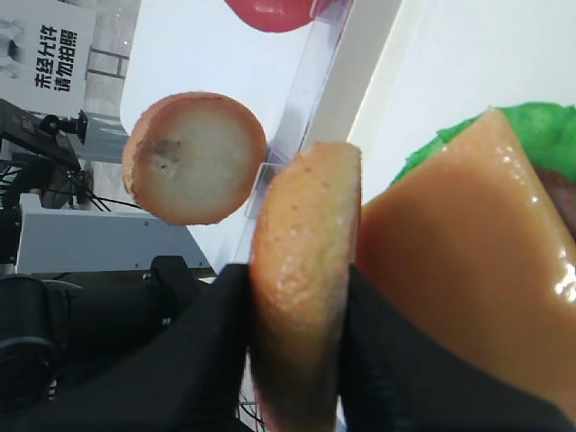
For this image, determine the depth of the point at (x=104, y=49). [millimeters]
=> Around 3250 mm.
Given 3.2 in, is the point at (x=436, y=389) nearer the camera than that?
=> Yes.
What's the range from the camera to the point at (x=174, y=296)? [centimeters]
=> Around 44.3 cm.
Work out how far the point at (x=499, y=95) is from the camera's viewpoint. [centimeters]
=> It's about 19.2 cm away.
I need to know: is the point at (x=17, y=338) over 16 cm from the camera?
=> Yes.
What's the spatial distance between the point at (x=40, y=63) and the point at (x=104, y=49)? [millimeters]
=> It comes to 590 mm.
